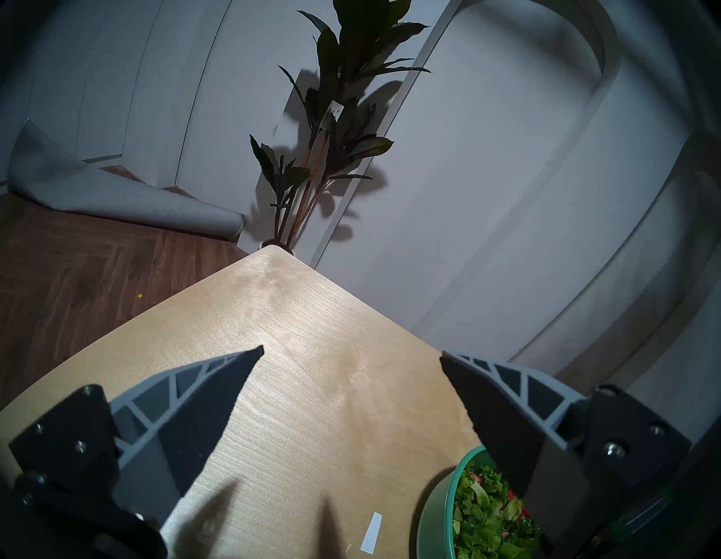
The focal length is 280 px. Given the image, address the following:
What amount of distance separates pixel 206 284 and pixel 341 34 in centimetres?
102.7

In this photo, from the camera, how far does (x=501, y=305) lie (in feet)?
4.654

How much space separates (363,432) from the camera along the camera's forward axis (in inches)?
13.29

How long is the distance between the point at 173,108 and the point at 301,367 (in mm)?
2022

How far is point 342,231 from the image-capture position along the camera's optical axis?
1720mm

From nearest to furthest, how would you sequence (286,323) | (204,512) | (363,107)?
(204,512)
(286,323)
(363,107)

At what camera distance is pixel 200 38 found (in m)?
1.351

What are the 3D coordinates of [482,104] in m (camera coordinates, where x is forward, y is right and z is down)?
(1.237, 0.634, -0.854)

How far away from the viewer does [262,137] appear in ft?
5.292

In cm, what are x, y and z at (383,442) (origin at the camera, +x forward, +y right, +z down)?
(33.7, 3.7, 21.3)

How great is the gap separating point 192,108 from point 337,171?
1.261 m

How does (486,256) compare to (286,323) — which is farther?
(486,256)

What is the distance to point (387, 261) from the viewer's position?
5.589 feet

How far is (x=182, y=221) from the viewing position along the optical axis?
5.025 ft

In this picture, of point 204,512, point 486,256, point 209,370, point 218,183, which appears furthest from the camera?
point 218,183

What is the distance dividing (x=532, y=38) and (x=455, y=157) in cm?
71.4

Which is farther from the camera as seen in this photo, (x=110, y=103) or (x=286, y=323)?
(x=110, y=103)

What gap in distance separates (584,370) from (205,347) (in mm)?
2157

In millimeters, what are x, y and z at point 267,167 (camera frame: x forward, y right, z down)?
(1235, -403, -512)

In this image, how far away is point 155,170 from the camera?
175.9 centimetres

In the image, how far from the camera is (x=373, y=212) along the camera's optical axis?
1.616m

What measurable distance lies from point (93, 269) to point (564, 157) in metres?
2.202

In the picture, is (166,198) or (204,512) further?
(166,198)
